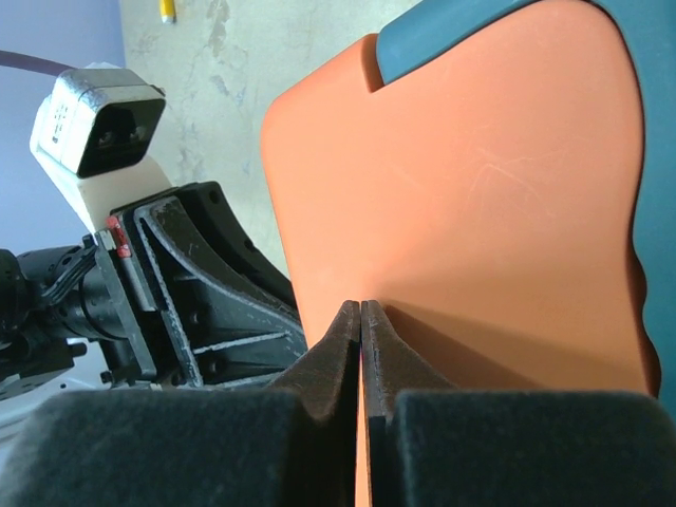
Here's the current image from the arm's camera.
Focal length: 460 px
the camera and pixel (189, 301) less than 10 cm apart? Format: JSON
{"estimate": false}
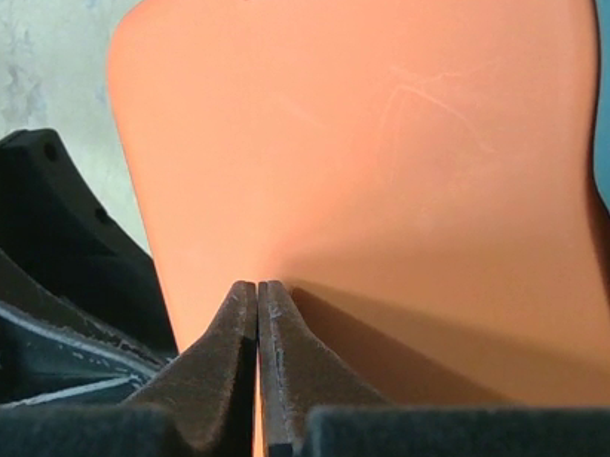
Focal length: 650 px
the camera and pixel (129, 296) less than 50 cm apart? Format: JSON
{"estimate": true}
